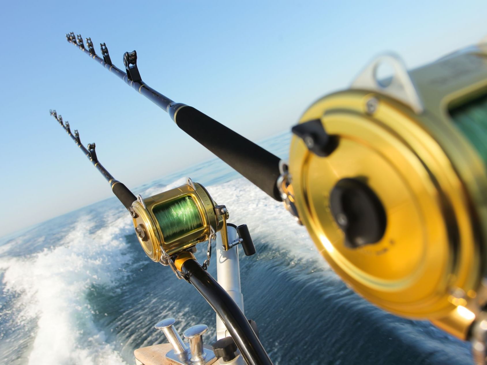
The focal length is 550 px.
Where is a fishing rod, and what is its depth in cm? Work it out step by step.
Position in the image: (197, 124)
Edges: (68, 33), (280, 195)
Size in pixels = sqrt((280 - 68)**2 + (195 - 33)**2) = 267 px
True size ~ 46.3 cm
Distance from the camera = focal length * true size / size in pixels = 550 * 46.3 / 267 = 95.4 cm
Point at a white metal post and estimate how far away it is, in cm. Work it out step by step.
Position in the image: (228, 275)
Edges: (226, 336), (229, 224)
Size in pixels = sqrt((229 - 226)**2 + (336 - 224)**2) = 112 px
True size ~ 25.0 cm
Distance from the camera = focal length * true size / size in pixels = 550 * 25.0 / 112 = 122.8 cm
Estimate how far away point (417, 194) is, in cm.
58.7
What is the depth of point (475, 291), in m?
0.587
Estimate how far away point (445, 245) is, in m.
0.579
